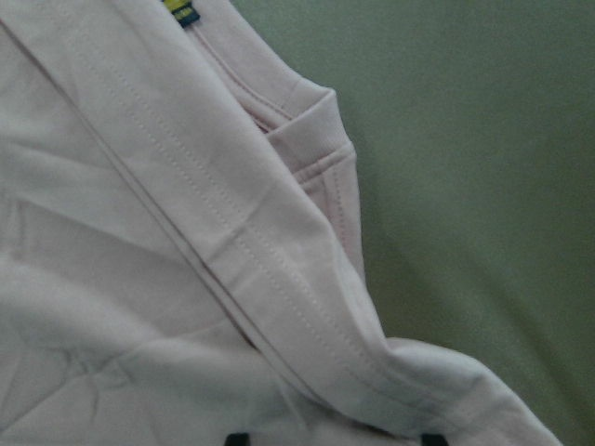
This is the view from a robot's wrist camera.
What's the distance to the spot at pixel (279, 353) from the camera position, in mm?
Somewhere near 136 mm.
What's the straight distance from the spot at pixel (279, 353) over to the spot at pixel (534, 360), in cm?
Estimated: 8.6 cm.
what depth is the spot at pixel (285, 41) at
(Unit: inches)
The depth is 6.0 in.
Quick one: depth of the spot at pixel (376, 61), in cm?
Its depth is about 15.3 cm.
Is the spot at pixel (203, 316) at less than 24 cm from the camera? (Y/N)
Y
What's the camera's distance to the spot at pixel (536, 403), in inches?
Approximately 5.7 in.
